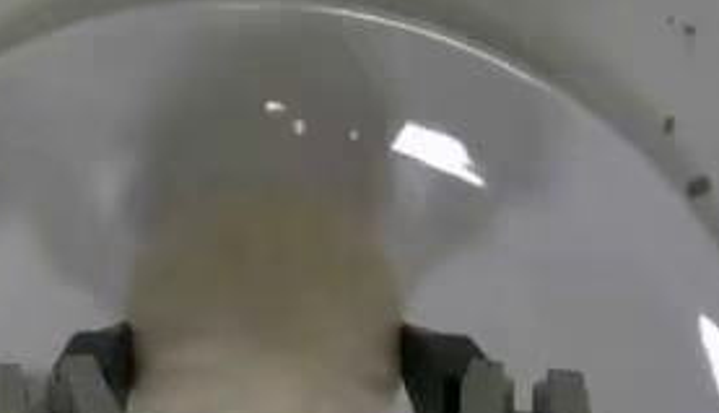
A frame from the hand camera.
Query: Is the distance from the camera to the surface at (167, 22) greater than the distance to the surface at (577, 42)? (Y/N)
Result: N
Query: Give an estimate of the distance between the surface at (310, 76) and the surface at (224, 188).
Result: Around 1.6 inches, point to point.
Query: how far away is the surface at (40, 157) from the camera in this shot
Result: 8.5 inches.
Query: Checking: how far is the surface at (310, 76) from my camera right now?
Result: Roughly 9.1 inches from the viewpoint.
Query: Between the surface at (561, 325) and the surface at (40, 157), how far is it?
Result: Close to 6.1 inches.
Query: How far do you reckon the surface at (45, 222) is from the surface at (577, 42)?
Result: They're about 6.7 inches apart.
Query: How far away does the surface at (224, 188) sit from the point where this was shot?
Result: It's roughly 9.3 inches from the lens.
